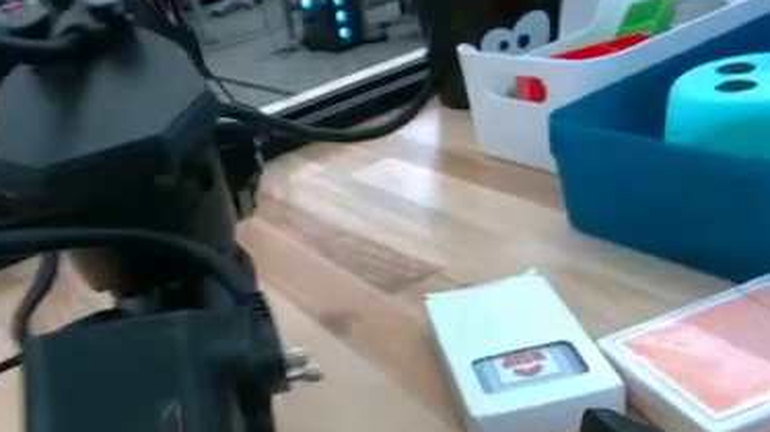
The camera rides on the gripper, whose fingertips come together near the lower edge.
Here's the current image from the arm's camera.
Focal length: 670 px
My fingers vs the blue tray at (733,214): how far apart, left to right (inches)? It comes to 7.0 in right.
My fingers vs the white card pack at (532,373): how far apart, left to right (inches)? It comes to 3.0 in right.
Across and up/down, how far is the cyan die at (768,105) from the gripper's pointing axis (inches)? It's 7.4 in right and 1.6 in up in the gripper's frame.
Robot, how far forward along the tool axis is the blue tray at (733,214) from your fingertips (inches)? Around 8.0 in to go.
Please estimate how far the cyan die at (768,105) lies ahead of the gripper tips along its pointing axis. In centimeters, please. Around 21.1 cm forward.
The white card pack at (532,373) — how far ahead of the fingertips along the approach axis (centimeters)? Looks like 15.1 cm.
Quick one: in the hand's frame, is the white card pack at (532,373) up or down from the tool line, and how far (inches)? It's 2.4 in down in the gripper's frame.
